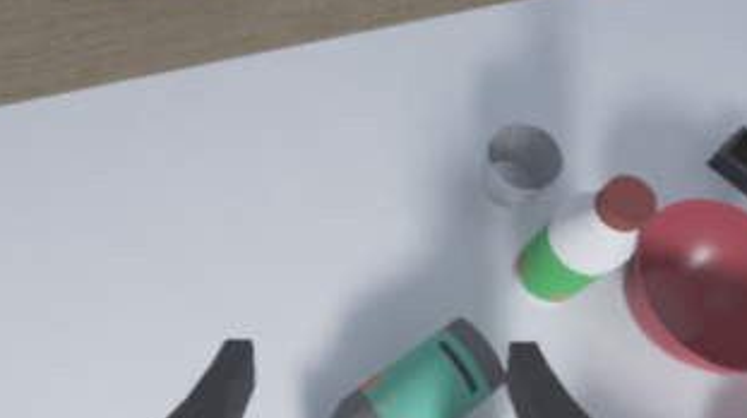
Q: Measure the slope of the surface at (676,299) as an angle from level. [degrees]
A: 0
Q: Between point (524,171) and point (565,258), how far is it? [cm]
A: 14
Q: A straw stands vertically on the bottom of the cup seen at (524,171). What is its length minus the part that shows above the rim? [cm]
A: 4
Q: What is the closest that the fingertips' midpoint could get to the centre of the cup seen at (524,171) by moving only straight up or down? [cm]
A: 22
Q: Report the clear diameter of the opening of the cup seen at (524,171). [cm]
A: 6
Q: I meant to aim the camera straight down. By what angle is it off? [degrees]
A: 25
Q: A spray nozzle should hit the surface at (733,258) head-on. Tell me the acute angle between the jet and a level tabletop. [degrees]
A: 29
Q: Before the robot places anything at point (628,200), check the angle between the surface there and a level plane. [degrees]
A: 0
